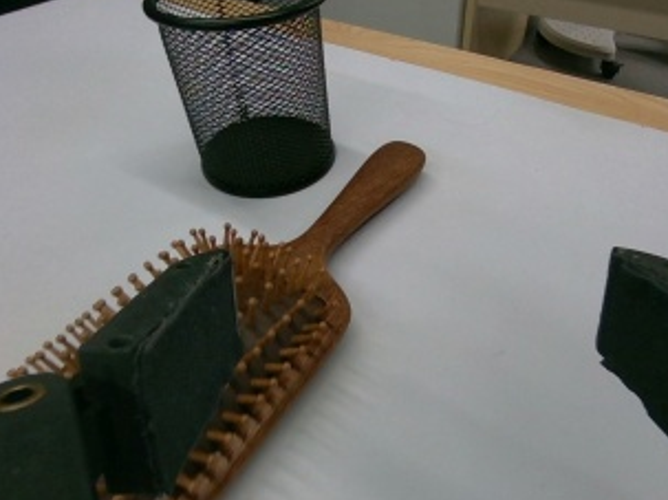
Query: Of the two, point <424, 53> and point <404, 216>, which is closest to the camera?
Result: point <404, 216>
Query: In terms of distance from the camera, by what margin does point <629, 60> exceed point <490, 307>, in centimeters? A rough figure will do.
Result: 147
Query: Tell me the distance from the camera to point <528, 256>. Use centimeters. A rough figure will do.
Result: 23
Query: I want to know how far point <210, 137> is from the camera. Use centimeters. A rough figure will do.
Result: 26
Query: Point <3, 168> is how far from the camera, in centimeters? A rough figure will do.
Result: 32
Query: I need the actual distance from point <210, 137> to point <629, 60>, not the on-screen one. Use centimeters. A rough figure will do.
Result: 195
